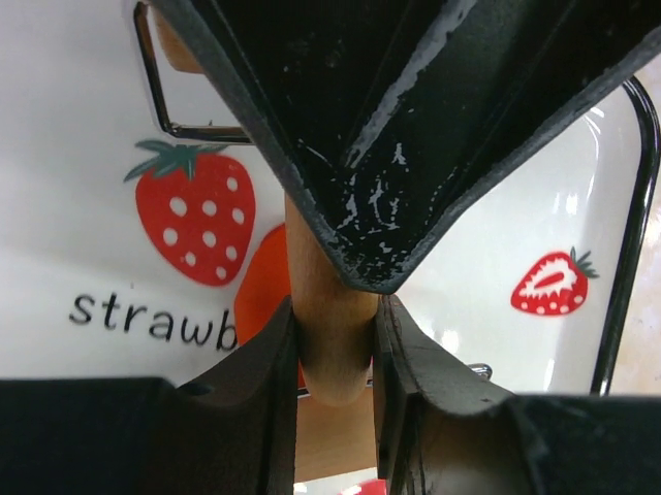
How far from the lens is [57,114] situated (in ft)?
0.571

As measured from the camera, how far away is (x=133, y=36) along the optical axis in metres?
0.178

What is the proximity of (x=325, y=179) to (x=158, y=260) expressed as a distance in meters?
0.127

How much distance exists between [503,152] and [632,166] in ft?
0.645

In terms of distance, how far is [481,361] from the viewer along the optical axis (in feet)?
0.670

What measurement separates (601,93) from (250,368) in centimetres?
7.4

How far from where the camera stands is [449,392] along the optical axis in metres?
0.076

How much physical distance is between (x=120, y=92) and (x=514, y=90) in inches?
6.38

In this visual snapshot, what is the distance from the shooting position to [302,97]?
0.065 m

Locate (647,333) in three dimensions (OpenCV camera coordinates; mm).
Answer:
(163, 44, 222)

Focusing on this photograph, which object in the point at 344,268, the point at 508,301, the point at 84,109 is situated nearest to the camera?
the point at 344,268

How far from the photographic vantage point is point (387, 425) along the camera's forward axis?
0.104 meters

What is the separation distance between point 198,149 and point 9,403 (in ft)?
0.528

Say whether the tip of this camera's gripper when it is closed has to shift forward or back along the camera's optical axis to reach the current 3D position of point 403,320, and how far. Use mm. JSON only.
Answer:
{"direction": "back", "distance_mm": 26}

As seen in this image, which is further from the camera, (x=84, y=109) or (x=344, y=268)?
(x=84, y=109)

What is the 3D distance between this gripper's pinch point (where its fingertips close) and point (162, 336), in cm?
8.0

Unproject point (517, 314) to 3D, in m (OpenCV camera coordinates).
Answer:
(0.088, 0.031, 0.207)

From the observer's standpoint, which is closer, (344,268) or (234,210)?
(344,268)

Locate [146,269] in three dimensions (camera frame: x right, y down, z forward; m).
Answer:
(-0.073, 0.009, 0.180)

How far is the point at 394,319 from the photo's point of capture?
124mm

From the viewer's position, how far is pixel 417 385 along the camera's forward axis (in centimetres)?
8.1

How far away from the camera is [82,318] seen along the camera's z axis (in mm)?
176

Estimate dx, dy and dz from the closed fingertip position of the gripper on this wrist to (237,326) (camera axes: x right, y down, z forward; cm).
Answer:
(-4.3, 1.3, 3.4)

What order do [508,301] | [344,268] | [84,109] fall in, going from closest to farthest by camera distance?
[344,268] < [84,109] < [508,301]

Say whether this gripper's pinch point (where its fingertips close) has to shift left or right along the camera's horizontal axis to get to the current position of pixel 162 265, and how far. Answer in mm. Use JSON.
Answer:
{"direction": "left", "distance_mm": 72}

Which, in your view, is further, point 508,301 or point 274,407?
point 508,301

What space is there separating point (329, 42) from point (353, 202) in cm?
2.8
